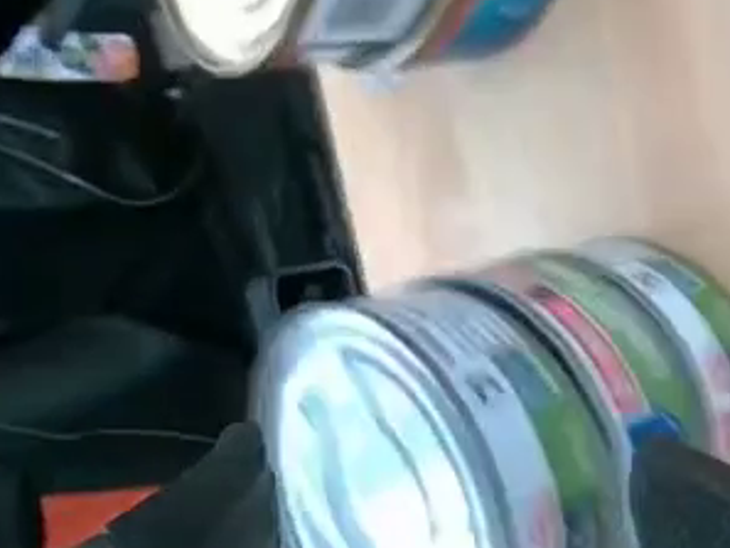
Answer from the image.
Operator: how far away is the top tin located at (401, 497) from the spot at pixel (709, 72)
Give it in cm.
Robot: 12.6 cm
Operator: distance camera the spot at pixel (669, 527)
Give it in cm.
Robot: 8.9 cm
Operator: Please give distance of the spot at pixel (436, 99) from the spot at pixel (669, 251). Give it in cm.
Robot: 10.4 cm
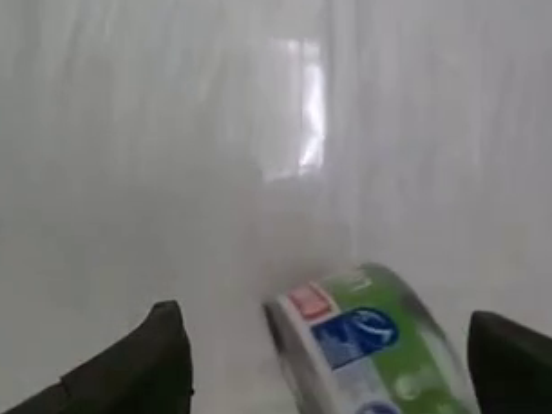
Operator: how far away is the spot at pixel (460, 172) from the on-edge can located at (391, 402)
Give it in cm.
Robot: 10.2 cm
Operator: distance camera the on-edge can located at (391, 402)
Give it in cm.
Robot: 14.0 cm
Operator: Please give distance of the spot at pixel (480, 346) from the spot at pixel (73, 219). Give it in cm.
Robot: 14.0 cm
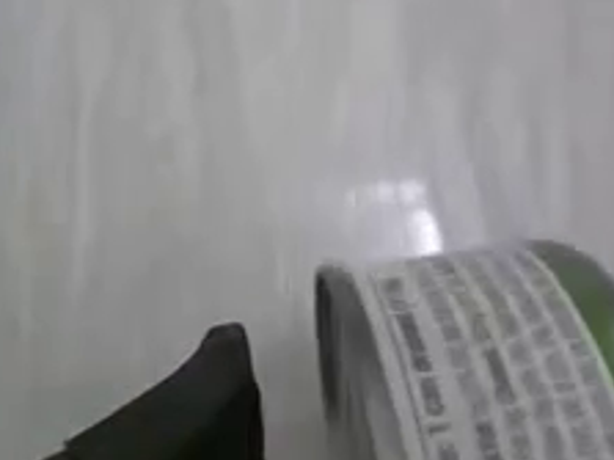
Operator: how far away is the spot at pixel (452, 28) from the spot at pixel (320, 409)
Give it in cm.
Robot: 8.4 cm
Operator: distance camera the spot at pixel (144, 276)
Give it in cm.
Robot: 17.7 cm
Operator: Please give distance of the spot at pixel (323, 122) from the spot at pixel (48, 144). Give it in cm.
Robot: 5.5 cm
